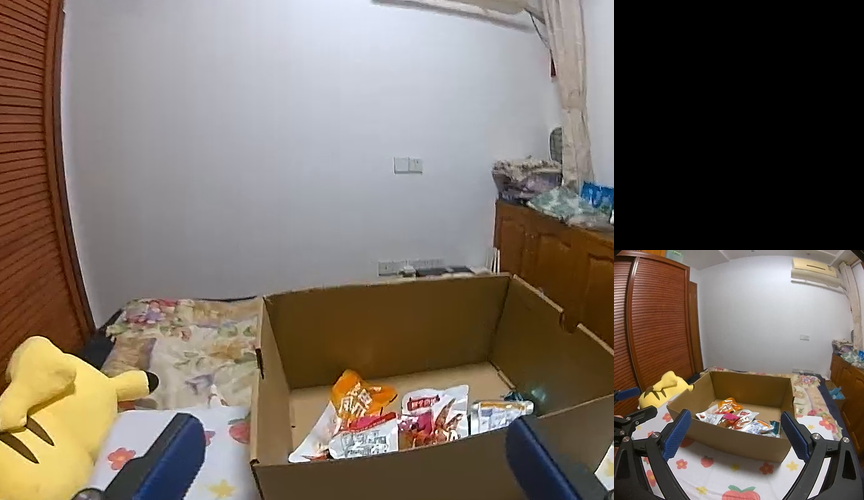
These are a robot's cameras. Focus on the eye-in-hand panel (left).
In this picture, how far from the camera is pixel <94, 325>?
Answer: 2059 millimeters
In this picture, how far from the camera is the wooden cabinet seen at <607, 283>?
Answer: 1218 millimeters
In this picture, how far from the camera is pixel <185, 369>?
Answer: 968 millimeters
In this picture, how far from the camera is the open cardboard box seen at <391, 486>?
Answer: 198 millimeters
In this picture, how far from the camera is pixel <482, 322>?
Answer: 433 millimeters
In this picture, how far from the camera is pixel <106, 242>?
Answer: 2000 millimeters
